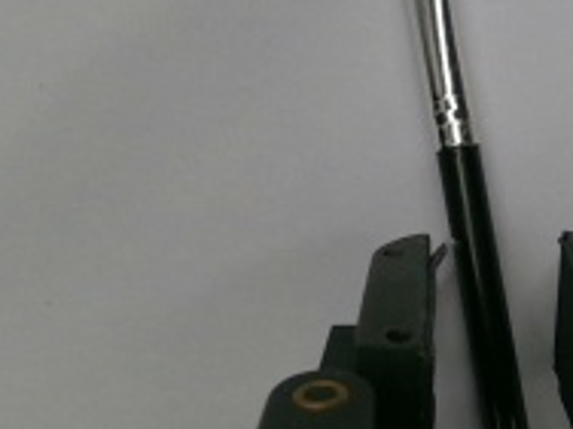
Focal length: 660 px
<question>Less than 2 in between the lens and the brush near (476, 238)? Answer yes or no.</question>
<answer>No.</answer>
<question>Pixel (315, 235) is how far from the camera?</question>
<answer>4.8 in.</answer>
<question>Looking at this photo, what's the depth of pixel (394, 50)?</question>
<answer>4.8 in.</answer>
<question>Tell me the distance between the brush near (476, 238) and pixel (111, 311).</question>
<answer>2.7 in.</answer>
<question>how far is it pixel (315, 235) to pixel (111, 4)</question>
<answer>2.4 in.</answer>
